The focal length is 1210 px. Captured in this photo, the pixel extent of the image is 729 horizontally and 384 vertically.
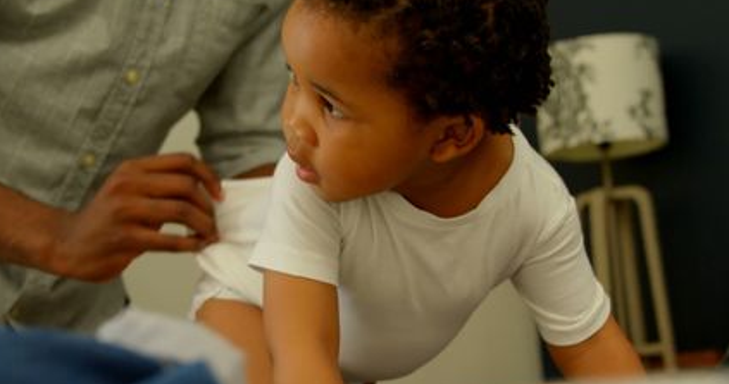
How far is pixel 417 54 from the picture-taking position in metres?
1.02

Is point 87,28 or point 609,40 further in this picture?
point 609,40

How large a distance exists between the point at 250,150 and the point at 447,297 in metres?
0.54

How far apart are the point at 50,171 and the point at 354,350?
21.6 inches

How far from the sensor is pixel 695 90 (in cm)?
309

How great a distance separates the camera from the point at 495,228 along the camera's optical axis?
117cm

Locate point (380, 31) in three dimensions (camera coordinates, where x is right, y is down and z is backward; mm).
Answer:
(13, -134, -1011)

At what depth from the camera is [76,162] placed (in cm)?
157

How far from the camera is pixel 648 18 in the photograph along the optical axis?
320 cm

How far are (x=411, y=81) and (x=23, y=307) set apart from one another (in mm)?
742

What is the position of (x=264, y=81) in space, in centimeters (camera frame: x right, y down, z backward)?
(-14, -15, -167)

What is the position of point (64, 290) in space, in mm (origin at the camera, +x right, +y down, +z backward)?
(-390, 128, -1569)

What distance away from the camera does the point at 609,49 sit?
9.35 feet

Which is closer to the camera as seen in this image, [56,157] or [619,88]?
[56,157]

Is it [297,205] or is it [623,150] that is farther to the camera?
[623,150]

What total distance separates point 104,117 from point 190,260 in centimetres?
114

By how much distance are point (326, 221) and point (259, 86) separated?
0.58m

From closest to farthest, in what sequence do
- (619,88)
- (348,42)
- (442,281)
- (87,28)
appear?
1. (348,42)
2. (442,281)
3. (87,28)
4. (619,88)

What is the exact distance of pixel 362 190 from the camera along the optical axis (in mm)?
1061

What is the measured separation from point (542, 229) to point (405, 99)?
24 cm

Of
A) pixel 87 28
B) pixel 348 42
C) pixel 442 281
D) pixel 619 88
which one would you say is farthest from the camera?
pixel 619 88

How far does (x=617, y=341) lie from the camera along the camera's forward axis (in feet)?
4.07

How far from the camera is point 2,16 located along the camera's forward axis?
150cm
